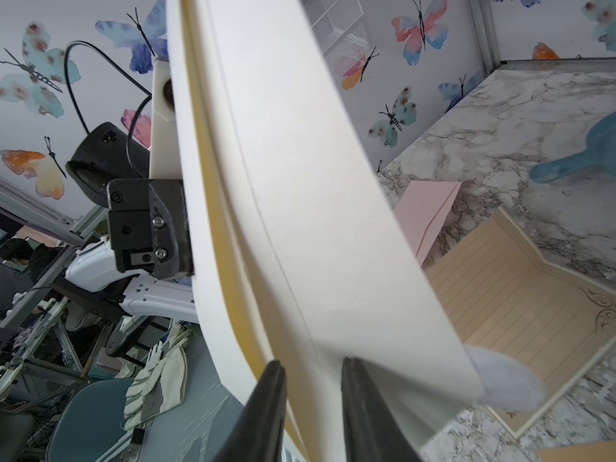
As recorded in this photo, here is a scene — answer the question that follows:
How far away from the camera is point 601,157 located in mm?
359

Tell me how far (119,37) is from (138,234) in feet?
1.760

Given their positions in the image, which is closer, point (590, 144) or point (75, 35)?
point (590, 144)

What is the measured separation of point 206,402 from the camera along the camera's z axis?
22.66 inches

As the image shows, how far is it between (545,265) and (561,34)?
19.19 inches

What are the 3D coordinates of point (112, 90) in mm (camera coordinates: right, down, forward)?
(-400, -268, 524)

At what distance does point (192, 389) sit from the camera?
628 mm

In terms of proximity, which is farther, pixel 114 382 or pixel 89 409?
pixel 114 382

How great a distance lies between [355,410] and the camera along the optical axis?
7.3 centimetres

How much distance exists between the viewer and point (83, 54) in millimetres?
488

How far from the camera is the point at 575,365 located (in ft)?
0.908

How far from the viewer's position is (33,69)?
1.551 feet

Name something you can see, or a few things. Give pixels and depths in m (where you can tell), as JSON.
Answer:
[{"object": "lined beige sheet", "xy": [534, 295], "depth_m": 0.332}, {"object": "envelope", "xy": [315, 179]}, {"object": "yellowish letter paper", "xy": [221, 239]}]

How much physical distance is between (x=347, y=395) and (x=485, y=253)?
0.349 meters

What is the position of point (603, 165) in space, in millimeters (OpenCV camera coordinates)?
(406, -84, 355)

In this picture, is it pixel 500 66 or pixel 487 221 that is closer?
pixel 487 221

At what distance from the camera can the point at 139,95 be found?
0.542 m

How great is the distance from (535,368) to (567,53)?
0.607 metres
